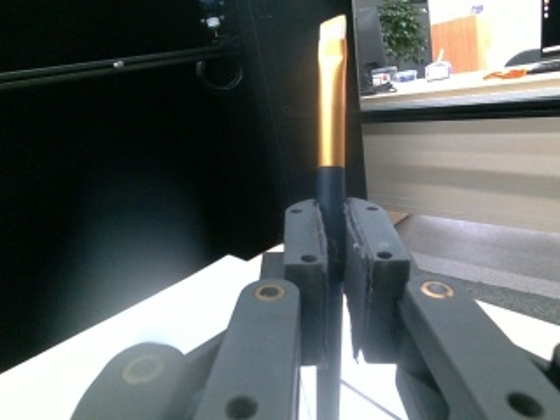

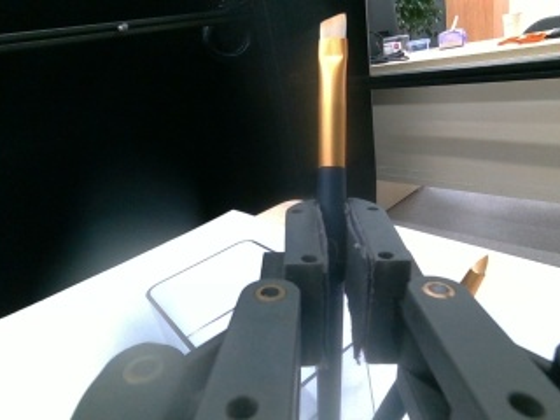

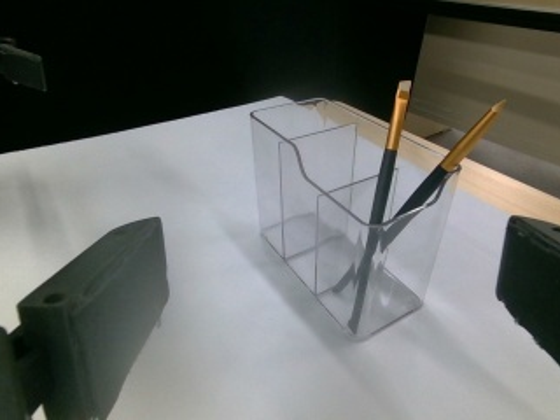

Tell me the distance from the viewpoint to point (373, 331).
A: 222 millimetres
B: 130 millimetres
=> A
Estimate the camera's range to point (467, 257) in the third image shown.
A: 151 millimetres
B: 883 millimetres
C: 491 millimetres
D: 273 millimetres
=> D
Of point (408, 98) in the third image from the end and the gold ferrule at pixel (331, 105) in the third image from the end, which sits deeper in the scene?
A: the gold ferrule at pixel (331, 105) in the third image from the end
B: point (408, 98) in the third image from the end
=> B
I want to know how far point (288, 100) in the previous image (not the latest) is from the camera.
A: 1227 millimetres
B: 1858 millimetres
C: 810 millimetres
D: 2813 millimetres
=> A
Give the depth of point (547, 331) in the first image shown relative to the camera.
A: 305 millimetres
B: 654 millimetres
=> A
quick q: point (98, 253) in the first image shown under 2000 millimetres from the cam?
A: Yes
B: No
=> A
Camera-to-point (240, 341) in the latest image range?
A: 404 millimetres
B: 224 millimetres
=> B
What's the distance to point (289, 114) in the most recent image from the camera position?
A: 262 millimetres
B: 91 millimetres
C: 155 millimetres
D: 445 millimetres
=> A
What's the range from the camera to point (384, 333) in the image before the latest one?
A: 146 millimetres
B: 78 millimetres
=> B
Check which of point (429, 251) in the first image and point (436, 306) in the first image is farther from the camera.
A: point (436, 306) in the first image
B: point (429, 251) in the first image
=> B
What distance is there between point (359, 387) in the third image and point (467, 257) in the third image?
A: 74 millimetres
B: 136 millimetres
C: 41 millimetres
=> B
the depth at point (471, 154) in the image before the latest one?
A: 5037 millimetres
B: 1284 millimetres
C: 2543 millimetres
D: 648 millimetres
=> B
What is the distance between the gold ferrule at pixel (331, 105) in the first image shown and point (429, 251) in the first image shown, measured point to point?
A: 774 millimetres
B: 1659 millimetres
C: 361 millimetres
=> B
